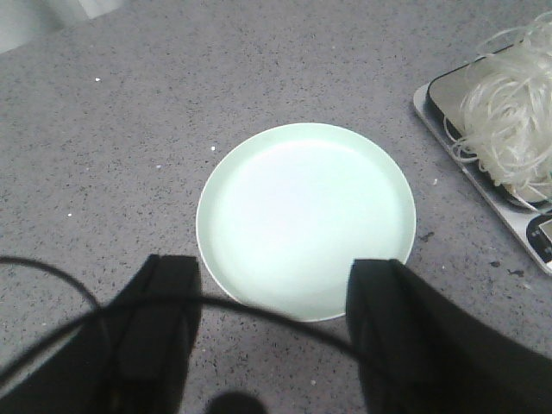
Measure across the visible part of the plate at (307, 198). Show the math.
True size ≈ 18.2 cm
Opposite edges: (222, 288), (382, 150)
Size in the image = √((382 - 222)² + (288 - 150)²) = 211 px
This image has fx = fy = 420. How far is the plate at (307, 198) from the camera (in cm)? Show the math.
Distance = focal length · true size / size in the image = 420 · 18.2 / 211 = 36.2 cm
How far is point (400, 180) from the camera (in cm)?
35.9
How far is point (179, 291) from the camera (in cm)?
9.5
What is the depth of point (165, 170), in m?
0.421
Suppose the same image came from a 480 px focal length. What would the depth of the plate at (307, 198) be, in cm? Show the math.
Distance = focal length · true size / size in the image = 480 · 18.2 / 211 = 41.4 cm
